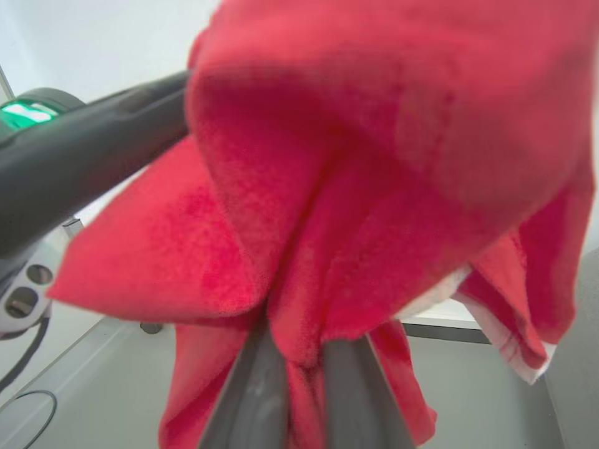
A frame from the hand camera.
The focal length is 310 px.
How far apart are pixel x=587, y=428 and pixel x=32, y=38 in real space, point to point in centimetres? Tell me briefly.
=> The distance from pixel x=587, y=428 to pixel x=32, y=38 is 122.9 cm.
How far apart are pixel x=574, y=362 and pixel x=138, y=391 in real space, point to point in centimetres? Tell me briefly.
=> The distance from pixel x=574, y=362 to pixel x=138, y=391 is 87.2 cm.
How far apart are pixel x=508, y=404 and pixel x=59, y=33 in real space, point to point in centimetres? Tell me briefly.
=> The distance from pixel x=508, y=404 to pixel x=59, y=33 is 120.4 cm.
